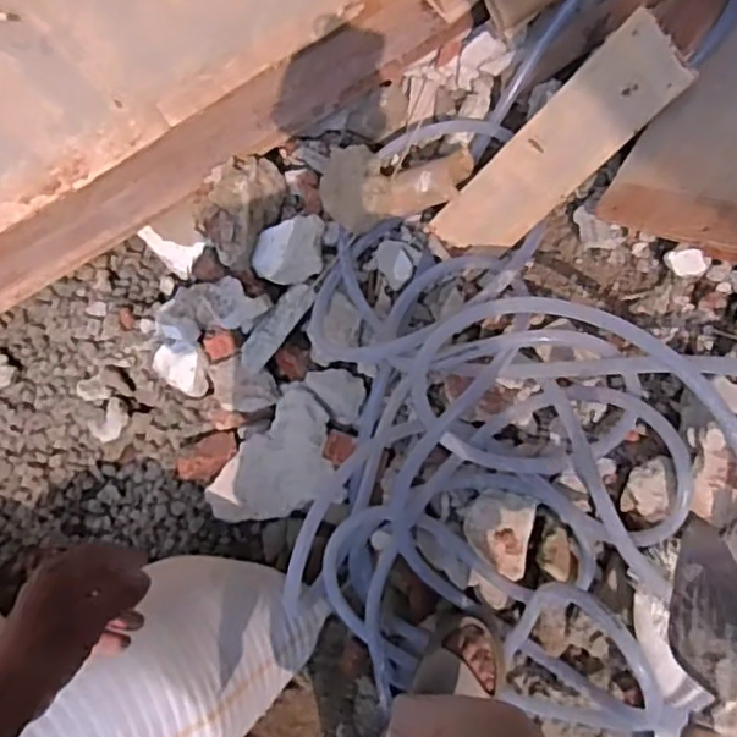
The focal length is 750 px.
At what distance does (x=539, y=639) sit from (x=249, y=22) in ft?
3.21

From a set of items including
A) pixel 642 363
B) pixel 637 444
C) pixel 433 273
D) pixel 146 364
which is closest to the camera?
pixel 642 363

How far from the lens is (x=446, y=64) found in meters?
1.24

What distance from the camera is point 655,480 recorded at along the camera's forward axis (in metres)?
0.89

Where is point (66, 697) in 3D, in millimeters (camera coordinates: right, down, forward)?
(-312, 340, 836)

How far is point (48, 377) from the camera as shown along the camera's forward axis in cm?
130.1

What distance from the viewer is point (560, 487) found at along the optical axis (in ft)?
3.30

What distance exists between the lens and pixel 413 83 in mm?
1248

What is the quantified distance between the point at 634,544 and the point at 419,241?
1.786 feet

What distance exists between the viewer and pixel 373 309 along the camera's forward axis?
3.771ft

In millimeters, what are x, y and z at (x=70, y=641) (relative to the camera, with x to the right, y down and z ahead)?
(-190, 174, 514)

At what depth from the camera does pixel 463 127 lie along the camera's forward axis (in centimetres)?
113.9

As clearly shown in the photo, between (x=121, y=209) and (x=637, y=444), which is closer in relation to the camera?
(x=637, y=444)

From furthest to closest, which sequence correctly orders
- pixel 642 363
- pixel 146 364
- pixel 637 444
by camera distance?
pixel 146 364 → pixel 637 444 → pixel 642 363

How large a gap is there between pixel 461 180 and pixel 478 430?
360 millimetres

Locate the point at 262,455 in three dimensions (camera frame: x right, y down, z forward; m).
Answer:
(-0.157, 0.127, 1.177)

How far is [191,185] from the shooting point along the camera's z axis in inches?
45.72

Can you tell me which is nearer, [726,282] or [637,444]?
[726,282]

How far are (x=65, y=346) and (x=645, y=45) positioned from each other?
1.01 meters

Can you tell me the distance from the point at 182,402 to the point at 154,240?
0.30 meters

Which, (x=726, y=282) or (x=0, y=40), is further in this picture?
(x=0, y=40)

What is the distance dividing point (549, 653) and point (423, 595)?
0.21 metres

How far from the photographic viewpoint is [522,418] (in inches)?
39.70
